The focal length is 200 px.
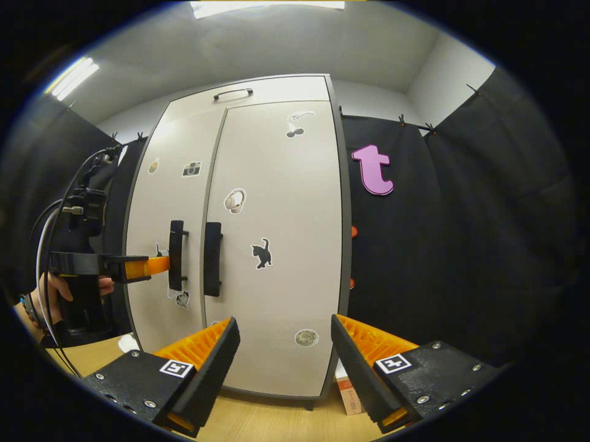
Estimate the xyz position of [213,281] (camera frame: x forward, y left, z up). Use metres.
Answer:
(0.286, 0.132, -0.112)

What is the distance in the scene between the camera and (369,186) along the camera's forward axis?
832mm

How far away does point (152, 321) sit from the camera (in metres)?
0.32

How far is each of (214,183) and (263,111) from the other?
0.746 feet

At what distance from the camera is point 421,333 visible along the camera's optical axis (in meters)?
0.60

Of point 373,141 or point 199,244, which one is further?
point 373,141

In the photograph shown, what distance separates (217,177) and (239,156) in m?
0.07

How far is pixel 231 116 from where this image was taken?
0.40 meters

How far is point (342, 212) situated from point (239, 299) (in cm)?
24.6

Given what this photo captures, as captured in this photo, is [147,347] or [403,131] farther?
[403,131]

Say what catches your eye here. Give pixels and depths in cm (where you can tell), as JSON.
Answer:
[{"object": "shoe cabinet", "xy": [255, 245], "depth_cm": 32.7}, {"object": "wooden floor", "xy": [279, 420]}]

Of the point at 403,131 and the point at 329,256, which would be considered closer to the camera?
the point at 329,256

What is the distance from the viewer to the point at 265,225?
0.33 meters

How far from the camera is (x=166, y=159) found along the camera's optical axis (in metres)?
0.39

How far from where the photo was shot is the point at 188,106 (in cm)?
43.5

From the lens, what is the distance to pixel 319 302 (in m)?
0.30

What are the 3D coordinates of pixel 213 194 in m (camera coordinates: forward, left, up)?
(0.354, 0.157, 0.060)

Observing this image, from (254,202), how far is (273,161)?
98 mm
